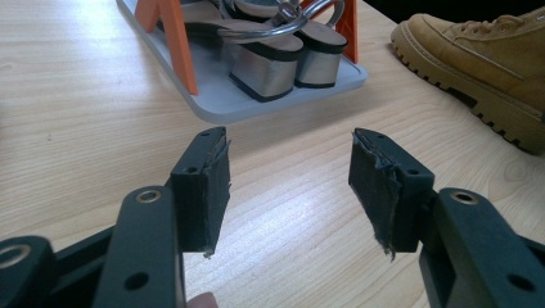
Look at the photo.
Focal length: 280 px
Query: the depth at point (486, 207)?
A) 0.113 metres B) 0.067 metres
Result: B)
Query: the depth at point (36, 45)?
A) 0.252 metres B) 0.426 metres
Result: A)
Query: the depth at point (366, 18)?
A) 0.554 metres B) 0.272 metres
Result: A)
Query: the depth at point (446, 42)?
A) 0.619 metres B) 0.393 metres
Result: B)
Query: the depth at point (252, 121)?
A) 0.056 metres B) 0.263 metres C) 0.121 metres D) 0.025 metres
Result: B)
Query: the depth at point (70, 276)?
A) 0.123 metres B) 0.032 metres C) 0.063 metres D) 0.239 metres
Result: C)
